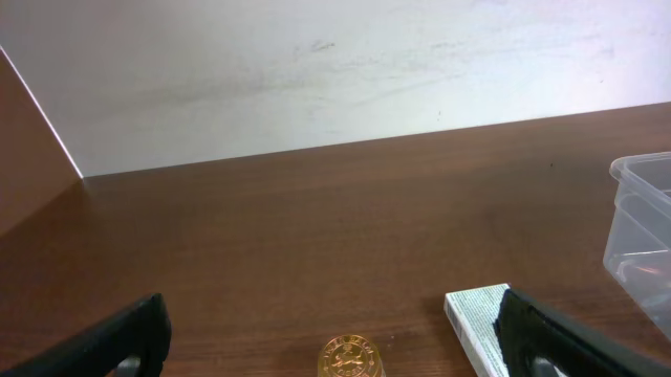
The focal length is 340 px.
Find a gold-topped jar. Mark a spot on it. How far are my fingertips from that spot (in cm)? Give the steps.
Where the fingertips would meet: at (333, 309), depth: about 9.5 cm
Gold-topped jar: at (350, 354), depth: about 20.7 cm
Ahead = object depth - fingertip depth = 20.7 - 9.5 = 11.2 cm
Right of the fingertips: about 0.9 cm
Down from the fingertips: about 6.7 cm
Distance = sqrt(ahead^2 + right^2 + down^2) = sqrt(11.2^2 + 0.9^2 + 6.7^2) = 13.1 cm
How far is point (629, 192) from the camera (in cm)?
24.7
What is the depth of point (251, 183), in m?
0.538
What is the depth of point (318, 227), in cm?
41.3
